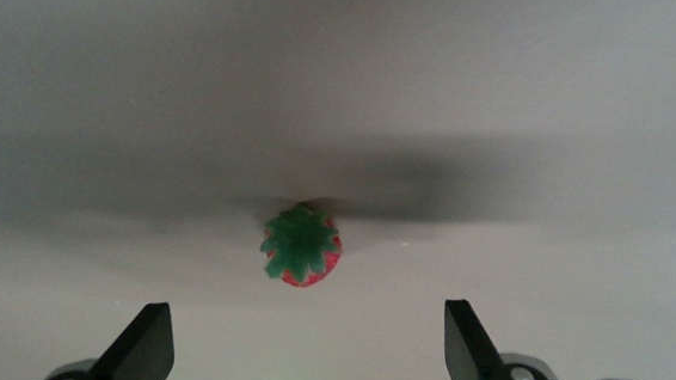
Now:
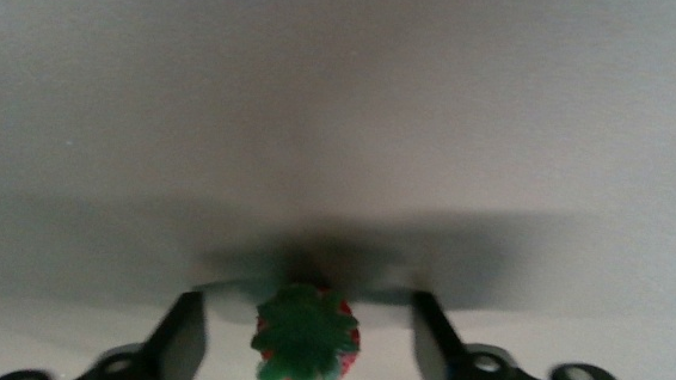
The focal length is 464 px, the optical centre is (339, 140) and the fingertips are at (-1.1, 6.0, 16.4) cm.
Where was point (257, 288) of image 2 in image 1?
[265, 209]
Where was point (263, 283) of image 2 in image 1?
[269, 205]
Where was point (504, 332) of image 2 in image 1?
[469, 242]
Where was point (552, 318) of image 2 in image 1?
[505, 227]
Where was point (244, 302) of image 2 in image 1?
[255, 222]
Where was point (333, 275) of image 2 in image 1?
[325, 197]
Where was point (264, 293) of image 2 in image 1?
[270, 212]
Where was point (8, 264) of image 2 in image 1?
[79, 201]
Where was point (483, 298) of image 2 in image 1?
[447, 212]
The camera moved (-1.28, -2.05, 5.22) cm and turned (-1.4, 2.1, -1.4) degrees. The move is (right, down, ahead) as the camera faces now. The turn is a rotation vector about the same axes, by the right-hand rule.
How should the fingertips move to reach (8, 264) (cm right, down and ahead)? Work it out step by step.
Same point in image 1: (79, 201)
Lens distortion: small
With the camera's turn undone = (79, 201) rotated by (1.4, -2.1, 1.4) degrees = (56, 184)
Shift in y = 184 − 264 = -80 px
Pixels from centre = 184 − 140 = 44 px
Depth = (focal length × move down − pixels from centre × move ahead) / shift = (464 × (-2.05) − 44 × 5.22) / (-80) = (-951.2 − 229.68) / (-80) = -1180.88 / (-80) = 14.8 cm
Right of the camera = (x − centre x) × depth / focal length = (8 − 339) × 14.8 / 464 = -10.6 cm
Down from the camera = (y − centre y) × depth / focal length = (264 − 140) × 14.8 / 464 = 4.0 cm
From the fingertips = (right, down, depth) − fingertips = (-10.6, 4.0, 14.8) − (-1.1, 6.0, 16.4) = (-9.5, -2.0, -1.6) cm
Between the fingers? no
